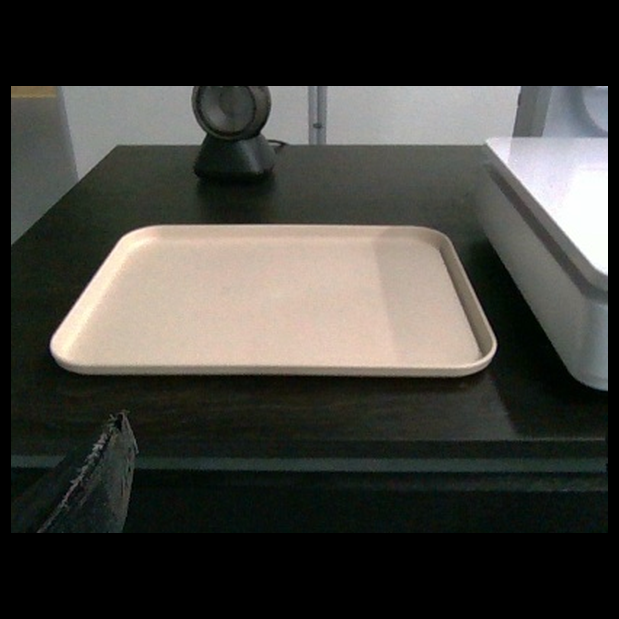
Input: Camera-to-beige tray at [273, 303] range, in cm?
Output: Depth: 46.5 cm.
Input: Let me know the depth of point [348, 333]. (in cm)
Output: Looks like 42.6 cm.
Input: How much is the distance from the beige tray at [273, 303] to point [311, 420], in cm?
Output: About 13.5 cm, straight-line.
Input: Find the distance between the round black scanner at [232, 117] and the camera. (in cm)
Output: It's about 68.4 cm away.
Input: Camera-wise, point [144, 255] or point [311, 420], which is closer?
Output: I'd say point [311, 420].
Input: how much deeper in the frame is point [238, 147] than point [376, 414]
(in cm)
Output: By about 33.8 cm.
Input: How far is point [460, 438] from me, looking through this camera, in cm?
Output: It's roughly 34.2 cm from the lens.
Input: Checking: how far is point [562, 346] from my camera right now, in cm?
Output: Point [562, 346] sits about 36.7 cm away.
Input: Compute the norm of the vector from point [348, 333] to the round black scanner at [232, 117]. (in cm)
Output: Around 37.5 cm.
